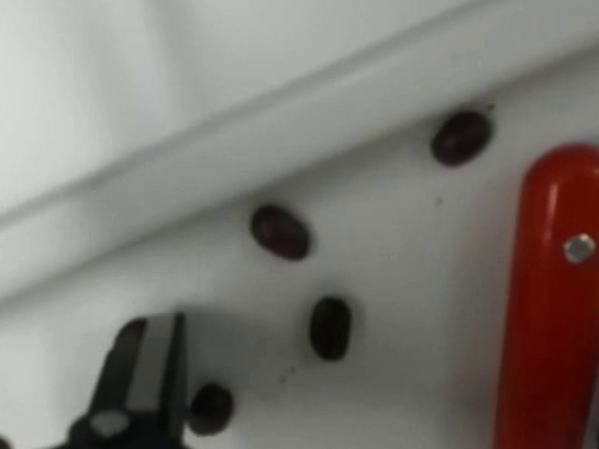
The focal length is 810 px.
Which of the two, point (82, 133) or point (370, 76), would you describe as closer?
point (370, 76)

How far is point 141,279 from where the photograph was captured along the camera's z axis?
0.153m

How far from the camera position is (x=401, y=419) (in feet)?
0.520

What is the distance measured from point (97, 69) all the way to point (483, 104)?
0.224 ft

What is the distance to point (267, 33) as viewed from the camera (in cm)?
14.1

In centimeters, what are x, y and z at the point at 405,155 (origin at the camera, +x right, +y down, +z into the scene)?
(1.9, -1.2, 14.6)

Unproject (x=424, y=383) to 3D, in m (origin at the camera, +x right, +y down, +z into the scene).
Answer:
(0.024, 0.031, 0.157)

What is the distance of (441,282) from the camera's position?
152 mm

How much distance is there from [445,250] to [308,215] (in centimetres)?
2.6

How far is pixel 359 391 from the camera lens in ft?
0.516

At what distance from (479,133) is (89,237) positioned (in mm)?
69

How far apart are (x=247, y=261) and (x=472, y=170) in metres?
0.044

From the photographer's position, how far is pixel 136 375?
0.130 meters

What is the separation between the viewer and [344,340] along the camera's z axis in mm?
152

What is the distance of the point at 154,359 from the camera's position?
133mm

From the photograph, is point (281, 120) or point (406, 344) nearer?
point (281, 120)

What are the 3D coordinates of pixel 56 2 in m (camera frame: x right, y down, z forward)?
(-0.043, -0.039, 0.141)

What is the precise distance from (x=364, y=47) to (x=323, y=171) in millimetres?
23

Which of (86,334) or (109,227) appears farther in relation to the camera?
(86,334)

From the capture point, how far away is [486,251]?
0.493 feet

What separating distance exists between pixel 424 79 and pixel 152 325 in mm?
65
